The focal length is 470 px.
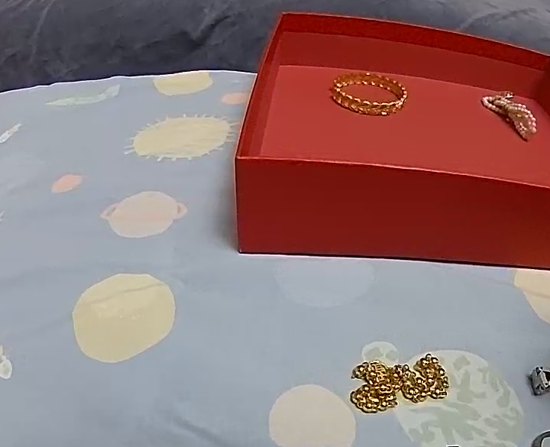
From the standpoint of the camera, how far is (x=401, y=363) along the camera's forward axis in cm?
16.7

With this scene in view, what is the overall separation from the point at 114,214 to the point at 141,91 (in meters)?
0.153

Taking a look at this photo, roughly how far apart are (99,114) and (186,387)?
0.237 m

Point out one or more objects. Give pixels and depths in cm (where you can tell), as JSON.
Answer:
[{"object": "gold bracelet", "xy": [370, 93]}, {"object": "red box", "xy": [454, 218], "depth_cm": 19.3}, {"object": "gold chain", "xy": [400, 382]}]

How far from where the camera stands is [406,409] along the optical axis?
151mm

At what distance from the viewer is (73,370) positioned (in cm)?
16.5

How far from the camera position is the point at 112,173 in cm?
26.5

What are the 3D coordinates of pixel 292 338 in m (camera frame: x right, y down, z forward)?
(0.006, 0.043, 0.176)

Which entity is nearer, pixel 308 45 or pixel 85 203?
pixel 85 203

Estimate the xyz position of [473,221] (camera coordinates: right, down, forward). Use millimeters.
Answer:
(85, -3, 193)

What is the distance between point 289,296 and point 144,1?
737 millimetres

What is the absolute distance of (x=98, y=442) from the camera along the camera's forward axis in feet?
0.467

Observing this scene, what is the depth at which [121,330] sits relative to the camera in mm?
179

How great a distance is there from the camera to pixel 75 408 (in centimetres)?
15.2

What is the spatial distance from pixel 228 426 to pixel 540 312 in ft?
0.479

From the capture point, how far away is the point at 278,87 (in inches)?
13.95

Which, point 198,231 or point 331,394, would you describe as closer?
point 331,394

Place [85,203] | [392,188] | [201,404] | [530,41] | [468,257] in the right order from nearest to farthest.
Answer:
1. [201,404]
2. [392,188]
3. [468,257]
4. [85,203]
5. [530,41]
